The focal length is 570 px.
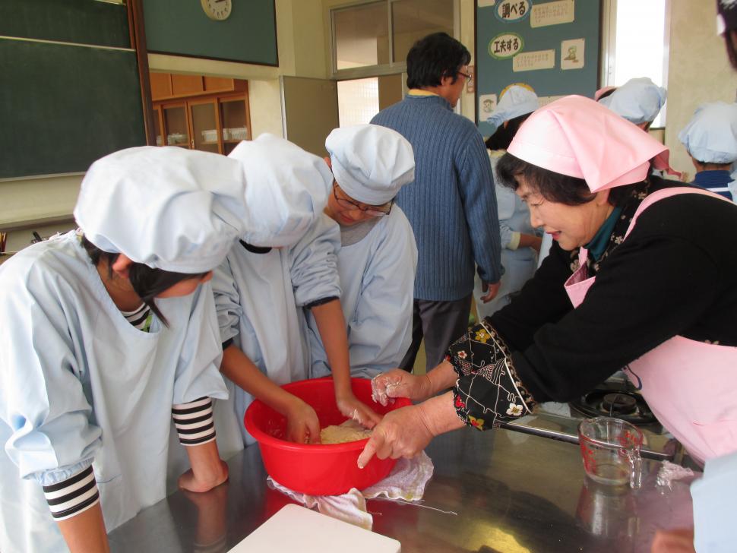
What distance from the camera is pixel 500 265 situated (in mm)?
2215

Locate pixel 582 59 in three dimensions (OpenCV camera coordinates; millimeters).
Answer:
(1405, -1425, 3760)

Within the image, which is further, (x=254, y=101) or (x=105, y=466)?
(x=254, y=101)

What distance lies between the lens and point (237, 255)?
43.3 inches

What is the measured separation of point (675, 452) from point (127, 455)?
1.01 meters

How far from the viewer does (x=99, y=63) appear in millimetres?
3207

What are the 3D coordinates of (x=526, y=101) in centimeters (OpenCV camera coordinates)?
(68, -75, 246)

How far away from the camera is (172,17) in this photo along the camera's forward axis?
3676mm

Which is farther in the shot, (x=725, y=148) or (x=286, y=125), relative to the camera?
(x=286, y=125)

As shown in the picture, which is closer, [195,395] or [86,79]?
[195,395]

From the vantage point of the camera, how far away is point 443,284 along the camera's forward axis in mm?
2080

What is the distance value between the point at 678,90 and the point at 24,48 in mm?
3671

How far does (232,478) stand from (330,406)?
0.25 m

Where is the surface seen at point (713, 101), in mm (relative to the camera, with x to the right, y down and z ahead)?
(2062, -1046, 3418)

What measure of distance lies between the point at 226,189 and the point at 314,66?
4.44 meters

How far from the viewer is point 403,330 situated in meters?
1.36

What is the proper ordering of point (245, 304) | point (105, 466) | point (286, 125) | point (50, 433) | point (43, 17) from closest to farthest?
1. point (50, 433)
2. point (105, 466)
3. point (245, 304)
4. point (43, 17)
5. point (286, 125)

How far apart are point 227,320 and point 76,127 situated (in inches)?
103

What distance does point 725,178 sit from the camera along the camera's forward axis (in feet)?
8.04

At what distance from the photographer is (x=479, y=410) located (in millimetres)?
911

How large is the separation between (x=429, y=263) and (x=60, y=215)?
2.17 metres

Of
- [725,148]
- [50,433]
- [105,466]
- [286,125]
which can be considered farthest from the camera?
[286,125]

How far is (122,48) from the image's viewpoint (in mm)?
3338
